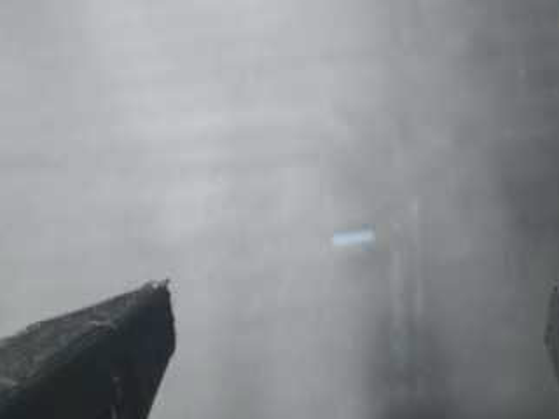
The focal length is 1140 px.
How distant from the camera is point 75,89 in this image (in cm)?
58.9

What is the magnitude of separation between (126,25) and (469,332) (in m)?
0.277

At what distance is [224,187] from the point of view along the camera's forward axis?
0.522 metres

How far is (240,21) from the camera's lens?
0.602 m

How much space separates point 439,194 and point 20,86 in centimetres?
23.4

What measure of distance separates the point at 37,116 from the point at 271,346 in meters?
0.199

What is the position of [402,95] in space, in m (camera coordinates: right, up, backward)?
(0.059, 0.055, -0.542)

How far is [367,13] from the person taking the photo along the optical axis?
1.932 feet

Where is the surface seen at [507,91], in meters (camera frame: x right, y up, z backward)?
(0.107, 0.055, -0.530)

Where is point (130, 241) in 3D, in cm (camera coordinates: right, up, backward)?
(-6.6, -1.4, -50.9)

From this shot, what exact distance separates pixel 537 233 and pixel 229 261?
13.1cm

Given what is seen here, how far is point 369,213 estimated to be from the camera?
49.4 centimetres

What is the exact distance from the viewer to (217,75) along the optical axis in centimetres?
57.6

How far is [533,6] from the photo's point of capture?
568 millimetres

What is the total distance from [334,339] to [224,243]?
0.245ft

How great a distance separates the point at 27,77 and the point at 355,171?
19.4 centimetres

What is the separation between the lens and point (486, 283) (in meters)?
0.458

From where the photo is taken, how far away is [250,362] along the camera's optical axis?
0.453 m
